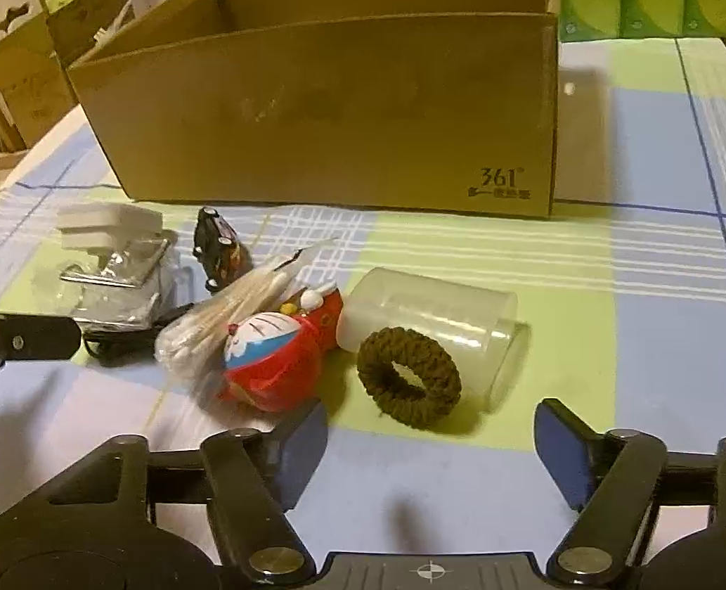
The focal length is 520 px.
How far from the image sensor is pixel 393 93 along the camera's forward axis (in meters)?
0.27

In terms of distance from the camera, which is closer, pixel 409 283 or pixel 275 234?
pixel 409 283

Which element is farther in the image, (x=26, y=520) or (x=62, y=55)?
(x=62, y=55)

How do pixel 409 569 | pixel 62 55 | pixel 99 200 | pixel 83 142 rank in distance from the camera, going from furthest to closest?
pixel 62 55, pixel 83 142, pixel 99 200, pixel 409 569

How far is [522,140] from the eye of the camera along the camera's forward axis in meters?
0.26

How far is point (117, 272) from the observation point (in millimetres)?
281

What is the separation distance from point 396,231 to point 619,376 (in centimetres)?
15.9

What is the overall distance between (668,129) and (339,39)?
0.27 m

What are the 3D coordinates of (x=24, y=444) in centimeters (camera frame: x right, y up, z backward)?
(-20.3, -8.8, -25.6)

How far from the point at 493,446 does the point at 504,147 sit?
6.24 inches

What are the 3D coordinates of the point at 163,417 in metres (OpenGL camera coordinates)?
(-0.105, -0.063, -0.255)

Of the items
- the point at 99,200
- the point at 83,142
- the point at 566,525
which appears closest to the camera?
the point at 566,525

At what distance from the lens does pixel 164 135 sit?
0.34 m

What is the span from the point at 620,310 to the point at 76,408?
304 millimetres

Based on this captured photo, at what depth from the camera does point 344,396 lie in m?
0.24

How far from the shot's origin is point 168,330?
224 mm

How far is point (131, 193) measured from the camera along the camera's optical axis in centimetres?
39.9

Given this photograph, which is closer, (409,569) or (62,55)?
(409,569)

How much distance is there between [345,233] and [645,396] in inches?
7.84

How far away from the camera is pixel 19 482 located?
0.24 meters

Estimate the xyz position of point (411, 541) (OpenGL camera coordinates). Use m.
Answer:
(0.017, -0.097, -0.191)

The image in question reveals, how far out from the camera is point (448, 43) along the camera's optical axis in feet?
0.77

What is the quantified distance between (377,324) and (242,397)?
0.227 ft
